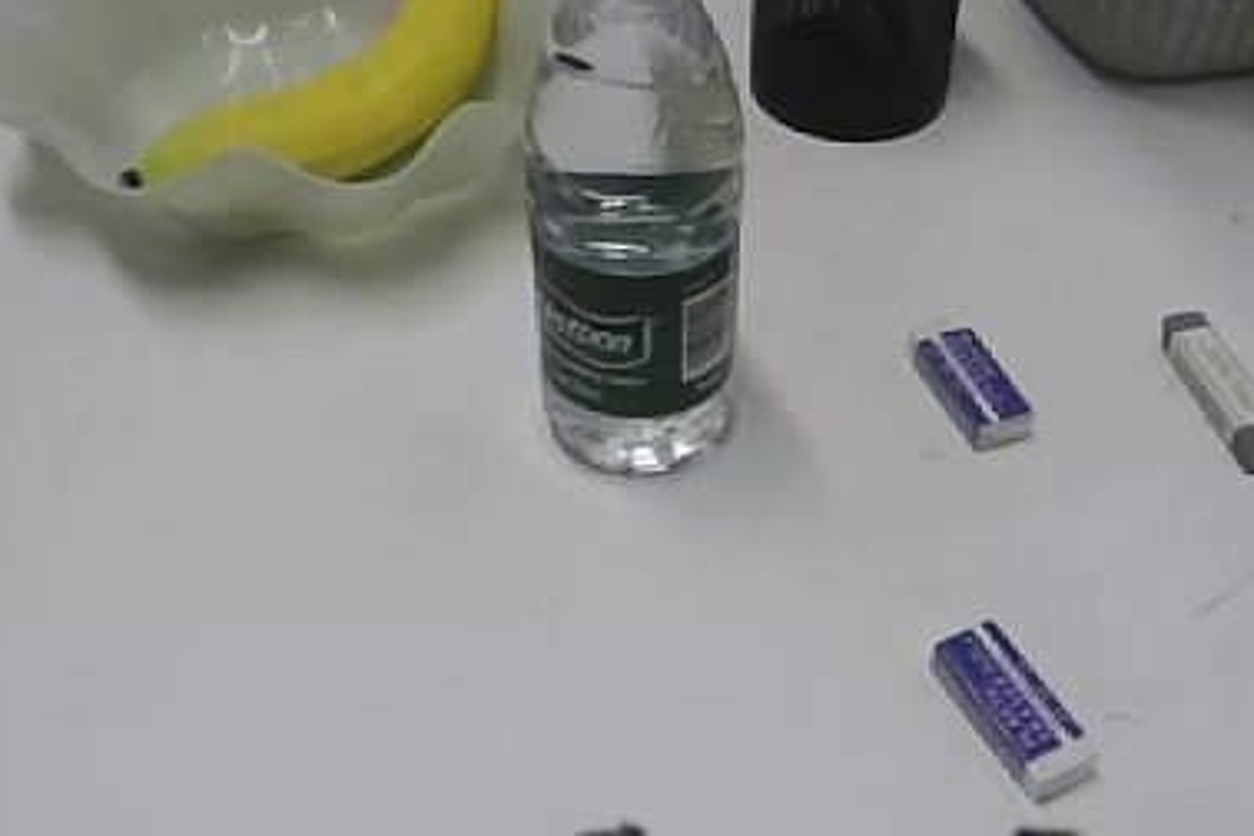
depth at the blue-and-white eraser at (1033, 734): 42 centimetres.
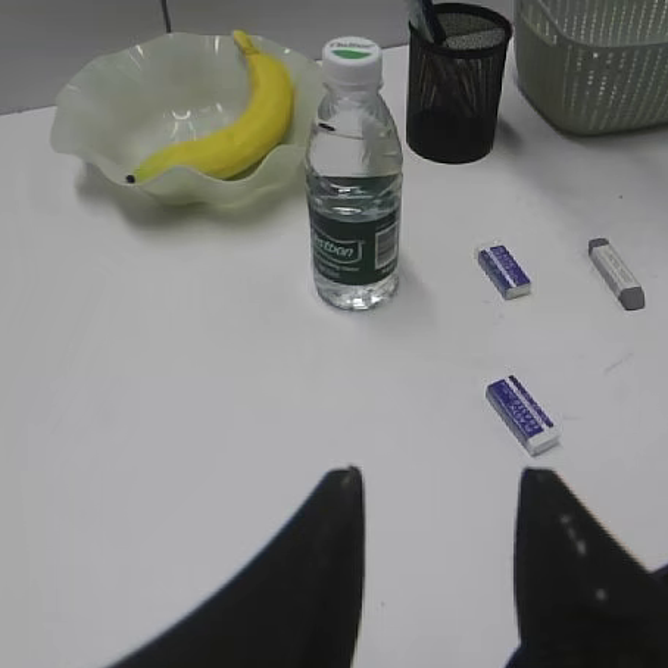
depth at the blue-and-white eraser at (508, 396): 43 centimetres.
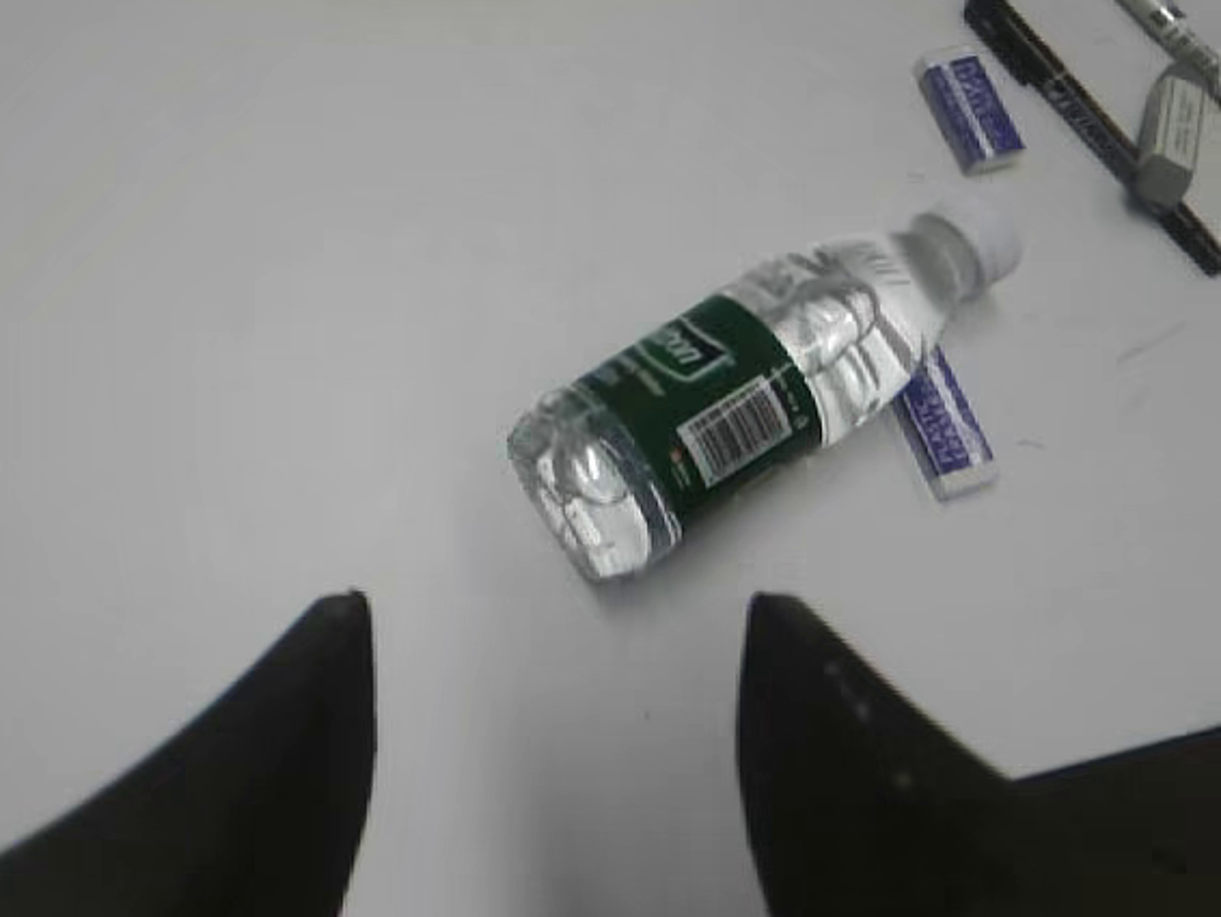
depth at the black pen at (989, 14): 41 centimetres.
